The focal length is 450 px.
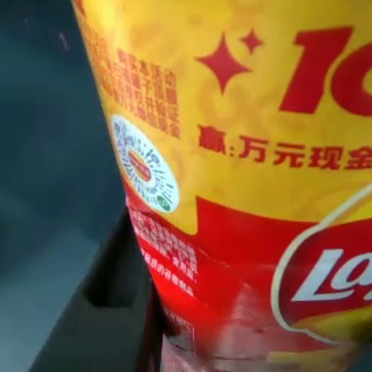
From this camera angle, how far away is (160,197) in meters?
0.063

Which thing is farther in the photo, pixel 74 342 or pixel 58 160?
pixel 58 160

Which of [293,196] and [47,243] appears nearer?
[293,196]

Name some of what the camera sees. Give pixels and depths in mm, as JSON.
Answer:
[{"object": "can", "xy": [340, 144], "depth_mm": 48}]

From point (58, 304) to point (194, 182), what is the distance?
0.946 ft

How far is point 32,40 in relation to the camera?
1.578 feet

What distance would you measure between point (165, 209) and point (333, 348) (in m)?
0.044

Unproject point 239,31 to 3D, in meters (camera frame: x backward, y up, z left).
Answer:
(-0.042, 0.014, -0.005)

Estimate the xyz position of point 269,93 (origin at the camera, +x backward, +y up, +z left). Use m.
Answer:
(-0.045, 0.009, -0.009)

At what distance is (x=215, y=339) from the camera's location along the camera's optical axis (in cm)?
8.1

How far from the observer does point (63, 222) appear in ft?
1.182

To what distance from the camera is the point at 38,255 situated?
344 mm

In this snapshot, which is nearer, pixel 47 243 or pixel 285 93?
pixel 285 93

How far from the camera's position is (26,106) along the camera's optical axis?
449 mm

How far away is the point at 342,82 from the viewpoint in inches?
1.69

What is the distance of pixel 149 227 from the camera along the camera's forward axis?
71 mm

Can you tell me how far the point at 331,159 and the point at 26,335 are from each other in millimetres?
301

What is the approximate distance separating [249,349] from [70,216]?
0.301m
